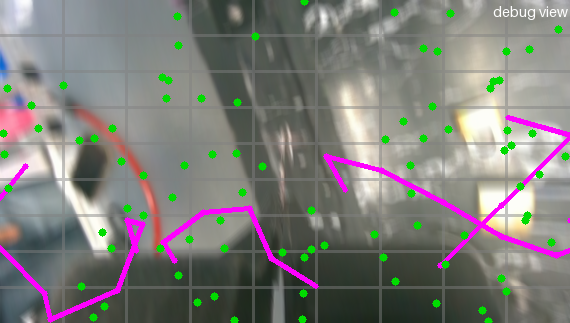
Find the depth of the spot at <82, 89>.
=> about 55 cm
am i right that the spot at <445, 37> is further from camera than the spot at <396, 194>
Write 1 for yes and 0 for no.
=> 0
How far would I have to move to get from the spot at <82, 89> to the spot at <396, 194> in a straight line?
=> about 57 cm
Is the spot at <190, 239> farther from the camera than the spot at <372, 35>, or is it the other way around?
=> the spot at <190, 239>
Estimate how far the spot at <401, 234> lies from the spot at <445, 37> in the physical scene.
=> about 24 cm
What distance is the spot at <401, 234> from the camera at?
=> about 38 cm
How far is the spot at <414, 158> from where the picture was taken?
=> about 35 cm
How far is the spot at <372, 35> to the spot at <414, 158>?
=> about 15 cm
